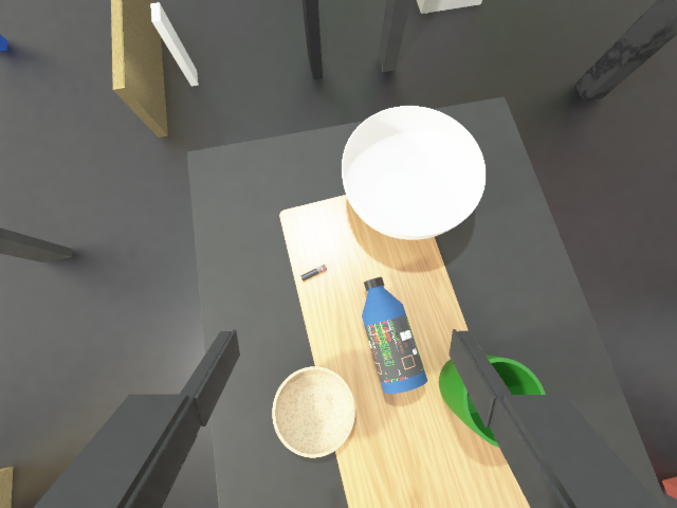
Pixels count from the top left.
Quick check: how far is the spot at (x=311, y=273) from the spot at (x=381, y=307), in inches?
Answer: 5.1 inches.
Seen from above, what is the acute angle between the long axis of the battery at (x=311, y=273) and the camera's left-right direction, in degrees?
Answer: 27 degrees.
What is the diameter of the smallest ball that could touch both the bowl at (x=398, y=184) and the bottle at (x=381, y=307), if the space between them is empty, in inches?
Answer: 2.5 inches.
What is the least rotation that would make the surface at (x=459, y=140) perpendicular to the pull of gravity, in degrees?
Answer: 81 degrees.
